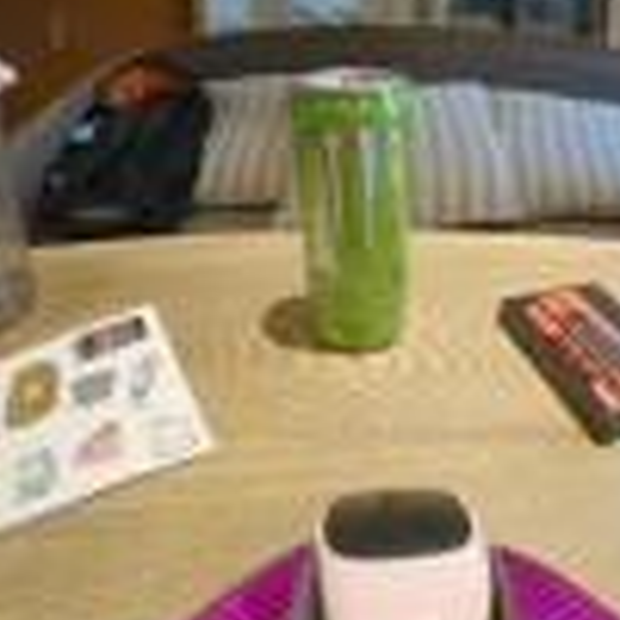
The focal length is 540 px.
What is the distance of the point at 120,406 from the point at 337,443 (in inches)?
5.00

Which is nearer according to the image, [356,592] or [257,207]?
[356,592]

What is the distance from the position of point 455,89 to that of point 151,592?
1.18m

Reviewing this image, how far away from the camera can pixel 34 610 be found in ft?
0.61

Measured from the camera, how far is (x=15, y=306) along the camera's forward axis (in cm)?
37.1

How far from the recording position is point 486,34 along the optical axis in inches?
45.75

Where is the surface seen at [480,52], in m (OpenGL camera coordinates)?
(0.388, 0.631, -1.161)

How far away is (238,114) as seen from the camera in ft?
3.97

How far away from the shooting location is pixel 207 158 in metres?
1.11

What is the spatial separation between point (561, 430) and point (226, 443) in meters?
0.17

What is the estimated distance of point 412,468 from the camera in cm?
23.9

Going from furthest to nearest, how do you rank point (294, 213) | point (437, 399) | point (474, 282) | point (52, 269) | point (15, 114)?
point (15, 114) → point (294, 213) → point (52, 269) → point (474, 282) → point (437, 399)

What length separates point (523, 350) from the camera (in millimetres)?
298

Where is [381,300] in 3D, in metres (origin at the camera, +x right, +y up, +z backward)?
(0.039, 0.005, -0.296)

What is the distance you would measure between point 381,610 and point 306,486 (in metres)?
0.12

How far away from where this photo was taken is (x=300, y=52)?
1267 mm

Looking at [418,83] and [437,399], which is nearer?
[437,399]

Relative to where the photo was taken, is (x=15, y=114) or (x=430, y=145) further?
(x=15, y=114)

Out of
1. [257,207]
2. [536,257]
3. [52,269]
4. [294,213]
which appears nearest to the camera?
[536,257]

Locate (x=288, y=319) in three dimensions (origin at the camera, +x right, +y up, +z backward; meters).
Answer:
(-0.014, -0.006, -0.348)

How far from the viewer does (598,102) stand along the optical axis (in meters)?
1.12

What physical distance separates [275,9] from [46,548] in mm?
2660

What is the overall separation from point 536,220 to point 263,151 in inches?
22.29
